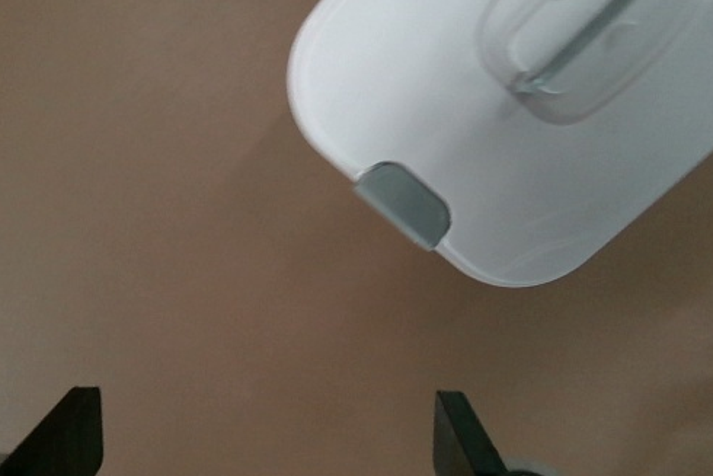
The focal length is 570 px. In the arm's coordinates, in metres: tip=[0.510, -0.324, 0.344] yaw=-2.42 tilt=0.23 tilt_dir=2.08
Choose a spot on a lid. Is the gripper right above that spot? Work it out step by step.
Lid: pixel (539, 44)
Where the gripper would land: (313, 136)
Offset right in the picture ≈ 0.136 m
Offset up in the picture ≈ 0.087 m
Picture right, in the arm's axes = (cos(yaw), sin(yaw)) = (cos(-2.42), sin(-2.42)) = (-0.751, -0.661)
Picture up, in the arm's axes = (-sin(yaw), cos(yaw)) = (0.661, -0.751)
Move = offset right × picture right + offset up × picture up = 0.136 × (-0.751, -0.661) + 0.087 × (0.661, -0.751) = (-0.045, -0.155) m
Goal = tip + move = (0.510, -0.324) + (-0.045, -0.155) = (0.465, -0.479) m
Distance to move = √((-0.045)² + (-0.155)²) = 0.161 m
Lined up (within 0.02 m)? 0.161 ≥ 0.02, so no
